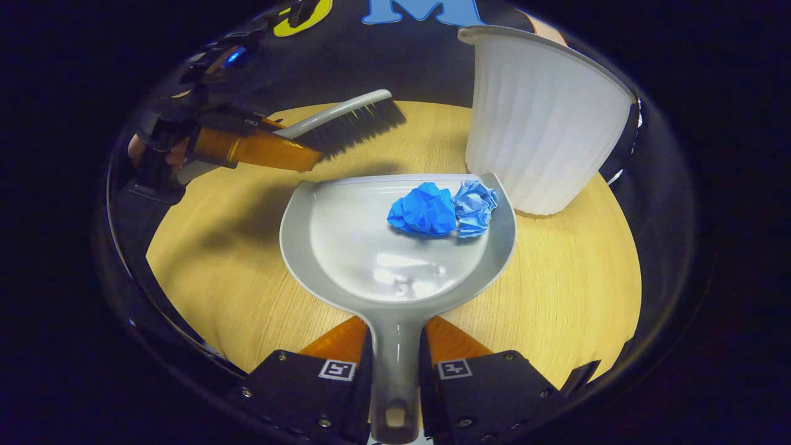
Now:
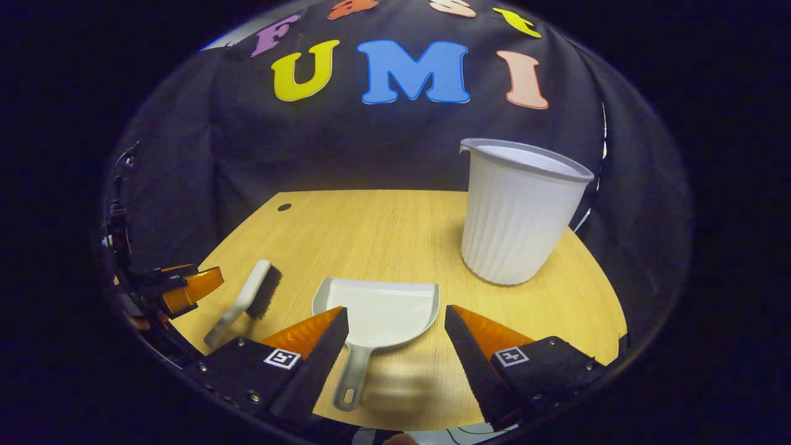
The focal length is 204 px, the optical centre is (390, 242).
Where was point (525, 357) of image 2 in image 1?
on the gripper
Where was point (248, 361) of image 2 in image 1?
on the gripper
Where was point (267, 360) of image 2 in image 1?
on the gripper
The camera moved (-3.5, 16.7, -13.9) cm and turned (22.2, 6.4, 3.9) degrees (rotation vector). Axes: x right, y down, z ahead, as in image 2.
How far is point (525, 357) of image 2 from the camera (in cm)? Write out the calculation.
Match in image 1: it moves with the camera, so can't triangulate
Depth ≈ 6.2 cm
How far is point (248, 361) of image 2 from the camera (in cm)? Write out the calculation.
Match in image 1: it moves with the camera, so can't triangulate
Depth ≈ 5.6 cm
